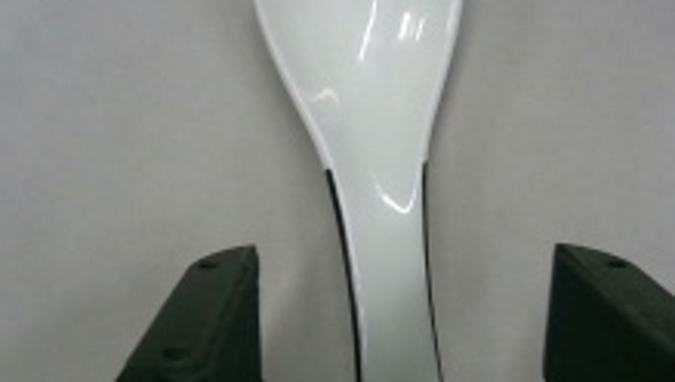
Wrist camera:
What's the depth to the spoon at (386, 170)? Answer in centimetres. 12.5 centimetres.
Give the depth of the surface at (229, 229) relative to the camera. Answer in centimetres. 13.1 centimetres.
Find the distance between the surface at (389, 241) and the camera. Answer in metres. 0.121 metres.
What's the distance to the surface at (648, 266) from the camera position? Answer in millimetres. 136 millimetres.
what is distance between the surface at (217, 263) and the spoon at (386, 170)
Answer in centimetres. 4.2 centimetres.
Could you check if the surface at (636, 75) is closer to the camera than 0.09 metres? No.
